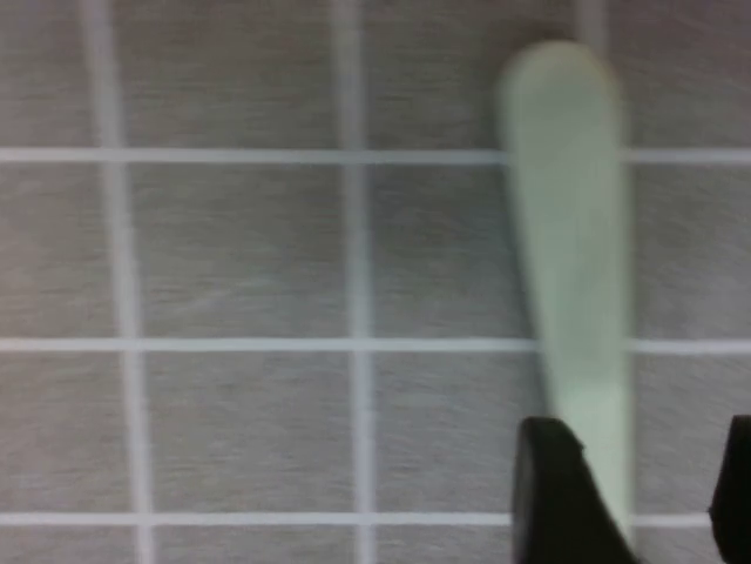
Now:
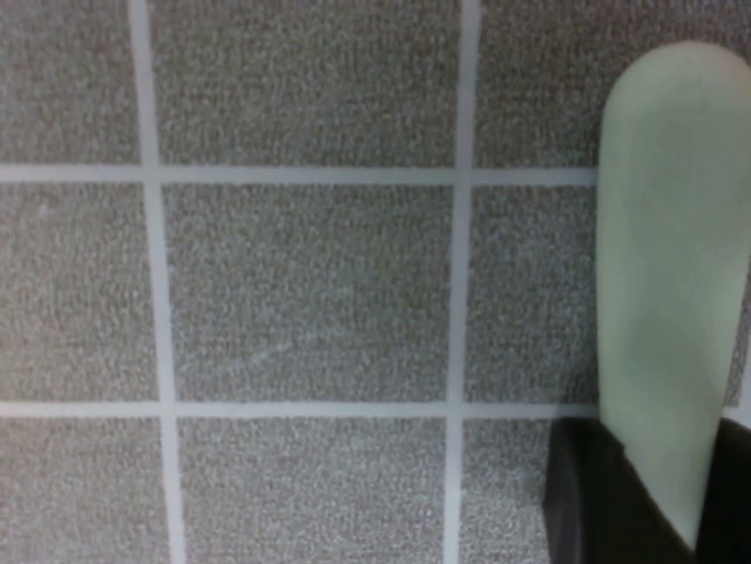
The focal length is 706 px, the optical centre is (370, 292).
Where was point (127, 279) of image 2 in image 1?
[96, 238]
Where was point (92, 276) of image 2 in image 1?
[67, 238]
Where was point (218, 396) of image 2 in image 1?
[169, 333]
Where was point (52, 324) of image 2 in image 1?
[36, 277]
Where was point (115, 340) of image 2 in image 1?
[86, 288]
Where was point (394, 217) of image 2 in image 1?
[304, 188]
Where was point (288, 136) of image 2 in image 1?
[219, 126]
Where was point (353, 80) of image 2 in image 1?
[268, 82]
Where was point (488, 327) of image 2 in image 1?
[380, 274]
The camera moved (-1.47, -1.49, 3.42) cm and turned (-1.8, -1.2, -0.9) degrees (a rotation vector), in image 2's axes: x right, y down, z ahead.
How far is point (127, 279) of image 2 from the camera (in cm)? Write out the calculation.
Match in image 1: (96, 238)
Lens distortion: small
Corrected for the turn = (96, 238) rotated by (1.8, 1.2, 0.9) degrees = (113, 212)
Shift in y = 212 - 279 = -67 px
Pixels from centre = 212 - 292 = -80 px
Depth = (focal length * move down - pixels from centre * move ahead) / shift = (706 * (-1.49) - (-80) * 3.42) / (-67) = (-1051.94 - (-273.6)) / (-67) = -778.34 / (-67) = 11.6 cm
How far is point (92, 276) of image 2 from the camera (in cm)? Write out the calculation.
Match in image 1: (67, 238)
Lens distortion: small
Corrected for the turn = (67, 238) rotated by (1.8, 1.2, 0.9) degrees = (85, 212)
Shift in y = 212 - 276 = -64 px
Pixels from centre = 212 - 292 = -80 px
Depth = (focal length * move down - pixels from centre * move ahead) / shift = (706 * (-1.49) - (-80) * 3.42) / (-64) = (-1051.94 - (-273.6)) / (-64) = -778.34 / (-64) = 12.2 cm
